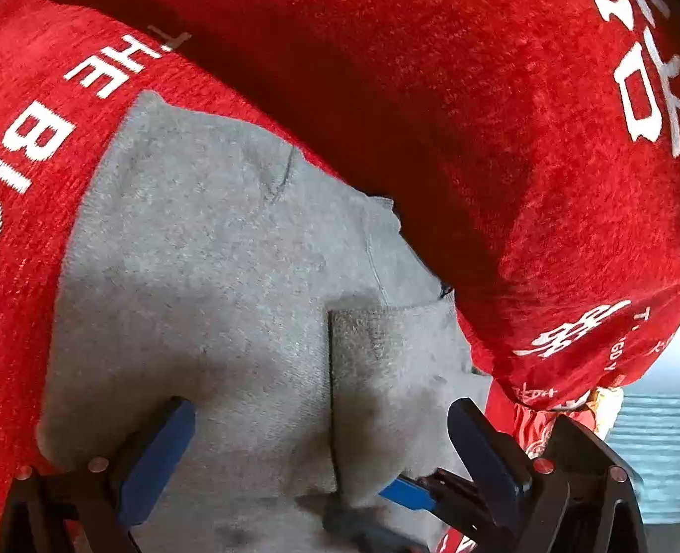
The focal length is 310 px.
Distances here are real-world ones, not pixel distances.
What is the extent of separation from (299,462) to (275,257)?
111 mm

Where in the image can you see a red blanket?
(467, 121)

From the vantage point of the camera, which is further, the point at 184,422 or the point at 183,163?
the point at 183,163

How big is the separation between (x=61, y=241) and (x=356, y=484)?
0.199 m

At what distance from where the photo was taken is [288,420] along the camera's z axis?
0.143 meters

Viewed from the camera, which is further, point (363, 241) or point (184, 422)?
point (363, 241)

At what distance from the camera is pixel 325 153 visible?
21.4cm

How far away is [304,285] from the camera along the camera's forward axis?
171 mm

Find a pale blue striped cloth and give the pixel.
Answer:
(666, 449)

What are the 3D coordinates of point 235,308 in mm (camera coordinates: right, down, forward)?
(-47, 14, 133)

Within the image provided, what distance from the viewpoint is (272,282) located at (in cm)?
15.2

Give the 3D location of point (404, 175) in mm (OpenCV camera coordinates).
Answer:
(46, -73, 209)

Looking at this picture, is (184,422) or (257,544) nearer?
(184,422)

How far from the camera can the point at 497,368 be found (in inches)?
19.83

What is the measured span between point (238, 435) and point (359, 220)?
162mm

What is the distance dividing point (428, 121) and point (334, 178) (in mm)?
78

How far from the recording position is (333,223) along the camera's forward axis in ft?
0.656

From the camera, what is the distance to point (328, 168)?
22.5cm

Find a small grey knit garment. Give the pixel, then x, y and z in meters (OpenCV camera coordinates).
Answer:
(199, 270), at (-0.060, -0.003, 0.121)

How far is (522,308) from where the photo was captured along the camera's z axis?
1.002ft
